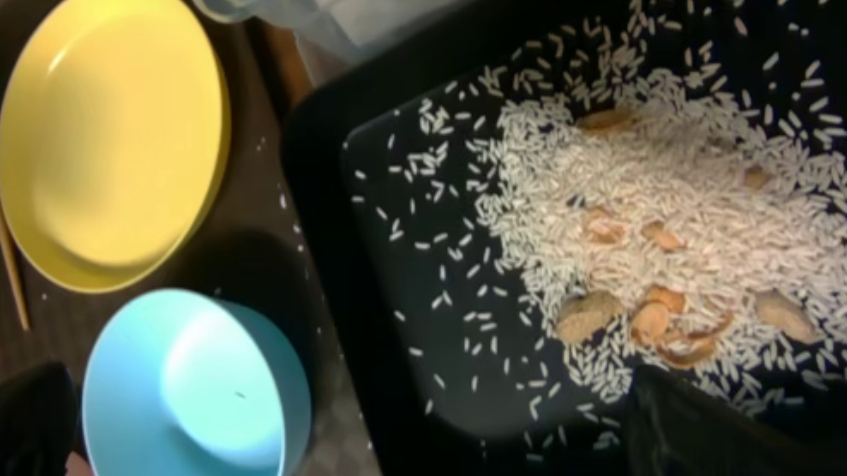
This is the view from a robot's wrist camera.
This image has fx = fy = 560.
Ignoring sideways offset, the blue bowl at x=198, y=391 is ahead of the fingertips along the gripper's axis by 15.8 cm.
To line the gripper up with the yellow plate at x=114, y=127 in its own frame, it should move 14.1 cm left and 2.4 cm down.
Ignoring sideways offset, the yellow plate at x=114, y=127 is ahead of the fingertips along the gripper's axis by 25.5 cm.
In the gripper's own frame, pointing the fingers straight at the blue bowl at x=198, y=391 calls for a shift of 7.9 cm left and 14.2 cm down.
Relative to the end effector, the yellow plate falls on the left.
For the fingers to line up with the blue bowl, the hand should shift 7.9 cm left.
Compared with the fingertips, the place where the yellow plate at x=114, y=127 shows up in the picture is higher.
